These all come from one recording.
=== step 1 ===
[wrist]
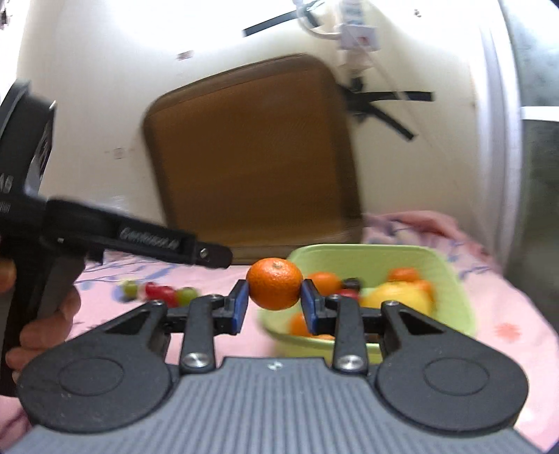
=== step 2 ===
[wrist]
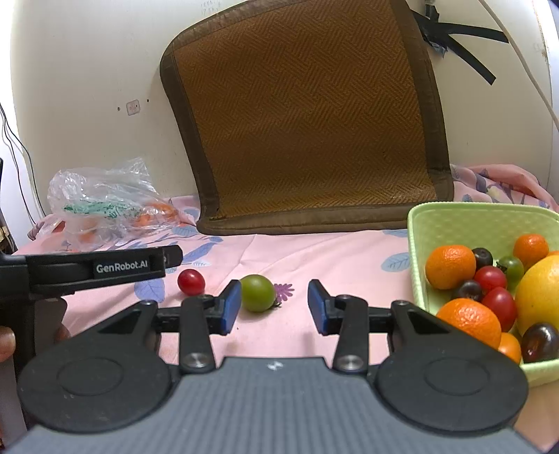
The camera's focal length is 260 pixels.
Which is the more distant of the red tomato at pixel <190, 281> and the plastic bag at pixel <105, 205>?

The plastic bag.

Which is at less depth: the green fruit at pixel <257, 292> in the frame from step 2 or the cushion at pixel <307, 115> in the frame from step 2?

The green fruit.

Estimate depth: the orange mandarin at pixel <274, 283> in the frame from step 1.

5.0 inches.

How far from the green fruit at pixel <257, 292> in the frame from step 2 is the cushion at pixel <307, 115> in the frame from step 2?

9.6 inches.

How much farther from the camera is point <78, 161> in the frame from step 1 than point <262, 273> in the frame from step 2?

11.4 inches.

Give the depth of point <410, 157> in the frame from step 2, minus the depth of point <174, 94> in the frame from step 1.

-4.9 inches.

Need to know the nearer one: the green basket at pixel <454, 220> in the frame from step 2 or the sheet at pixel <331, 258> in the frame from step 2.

The green basket.

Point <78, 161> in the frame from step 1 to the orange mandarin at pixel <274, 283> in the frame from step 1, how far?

26.8 inches.

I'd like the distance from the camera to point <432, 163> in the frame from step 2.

12.0 inches.

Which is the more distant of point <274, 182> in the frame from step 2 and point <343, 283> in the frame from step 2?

Point <274, 182> in the frame from step 2.

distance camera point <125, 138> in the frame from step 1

19.3 inches.

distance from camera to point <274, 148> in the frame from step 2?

14.0 inches.

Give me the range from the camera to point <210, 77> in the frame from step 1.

16.4 inches.

